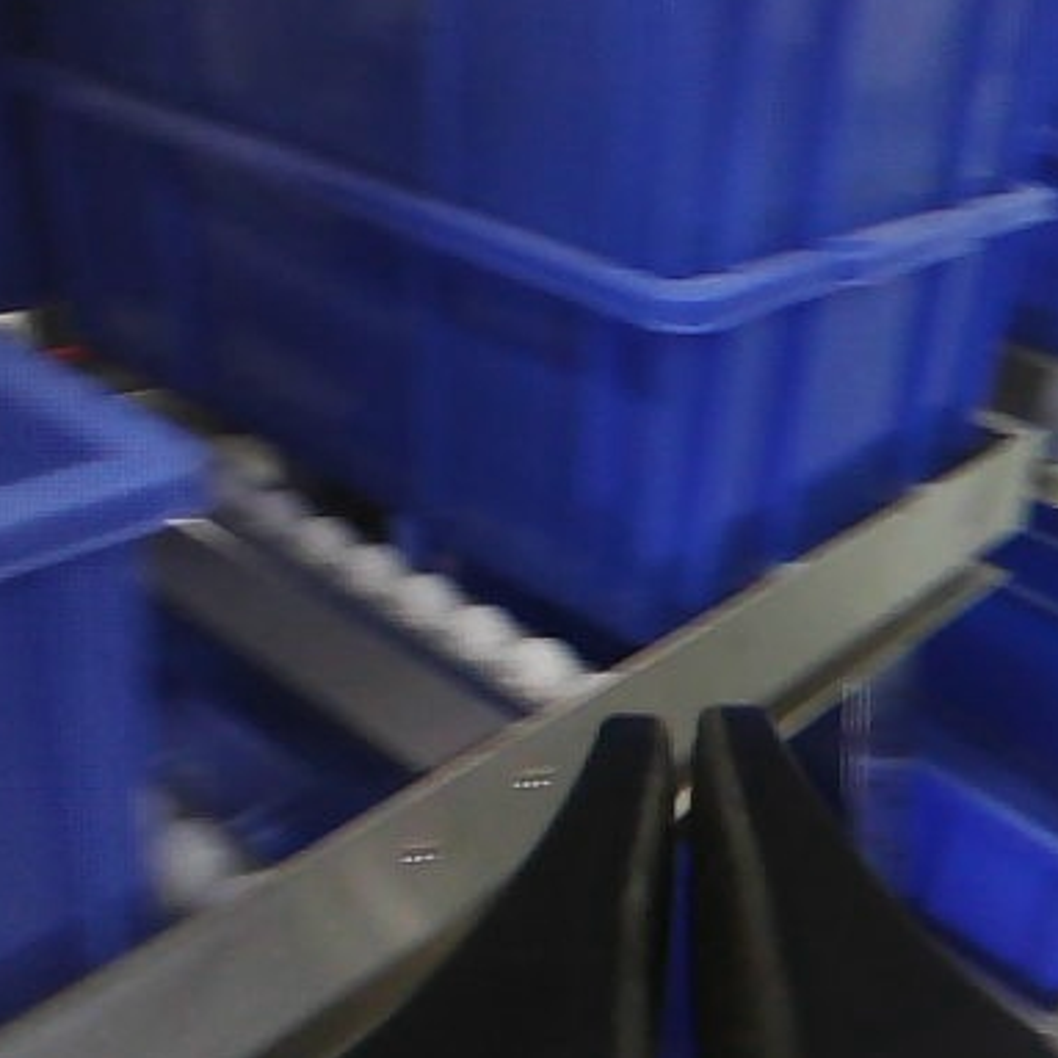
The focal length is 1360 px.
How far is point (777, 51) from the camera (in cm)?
53.3
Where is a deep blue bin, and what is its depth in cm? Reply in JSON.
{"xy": [614, 437], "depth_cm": 58.6}
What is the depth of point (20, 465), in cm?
40.7
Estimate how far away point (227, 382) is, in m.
0.732
